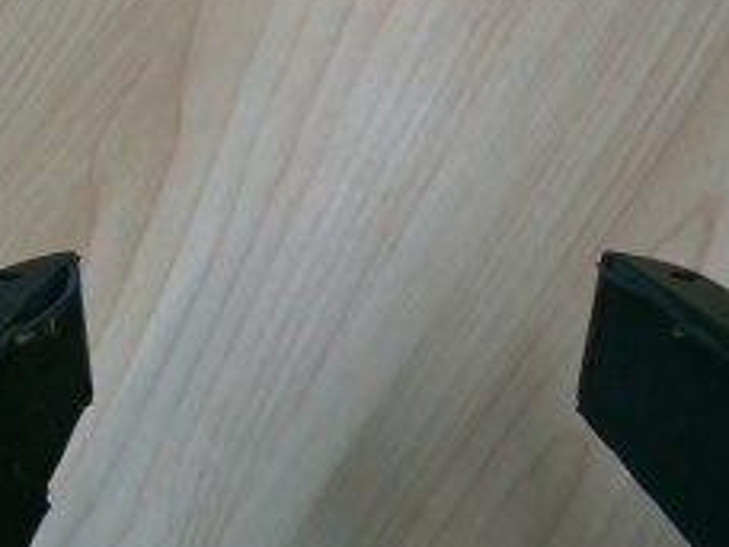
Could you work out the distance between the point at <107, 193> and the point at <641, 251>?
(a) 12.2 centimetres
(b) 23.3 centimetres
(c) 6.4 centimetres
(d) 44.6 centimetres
a
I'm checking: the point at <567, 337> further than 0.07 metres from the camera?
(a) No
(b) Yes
b
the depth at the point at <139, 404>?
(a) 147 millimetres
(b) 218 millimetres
a
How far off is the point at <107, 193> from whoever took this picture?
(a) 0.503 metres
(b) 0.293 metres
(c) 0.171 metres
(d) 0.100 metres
c
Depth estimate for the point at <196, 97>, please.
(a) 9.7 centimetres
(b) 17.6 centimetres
b
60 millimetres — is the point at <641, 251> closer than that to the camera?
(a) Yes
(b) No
b
